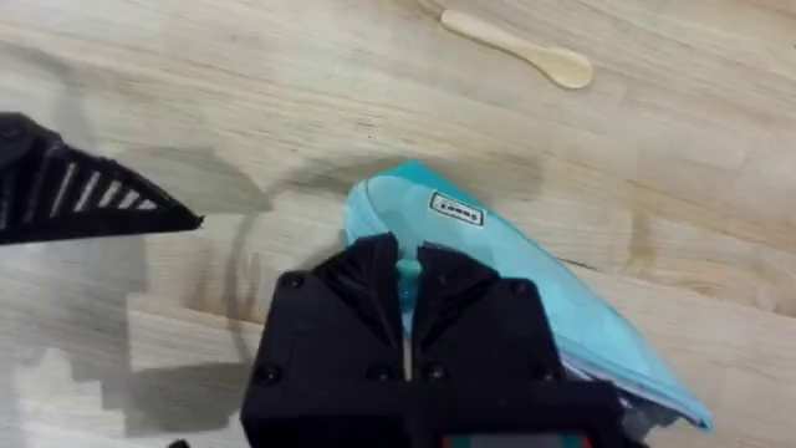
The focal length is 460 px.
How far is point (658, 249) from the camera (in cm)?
32.2
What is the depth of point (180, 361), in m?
0.29
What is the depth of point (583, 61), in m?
0.31
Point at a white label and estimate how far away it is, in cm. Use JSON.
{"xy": [443, 204], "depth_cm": 22.8}
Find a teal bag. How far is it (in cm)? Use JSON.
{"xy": [404, 203], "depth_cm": 22.1}
